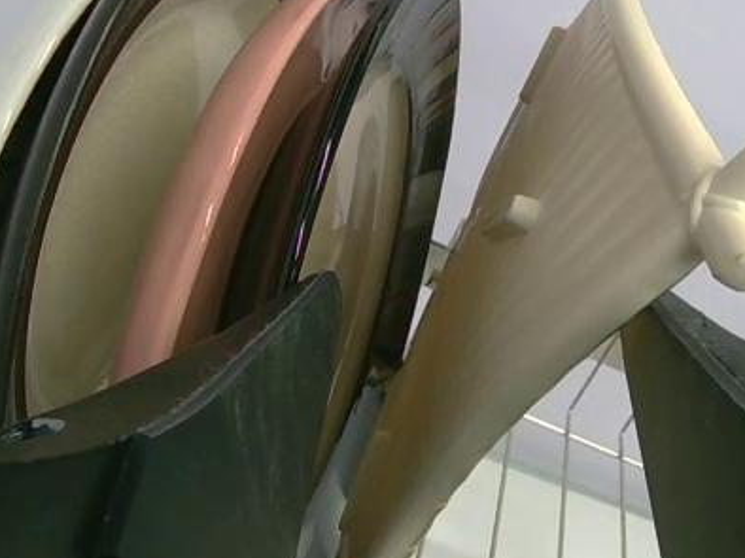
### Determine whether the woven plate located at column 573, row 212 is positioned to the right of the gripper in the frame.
yes

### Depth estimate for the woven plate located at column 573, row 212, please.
~149 mm

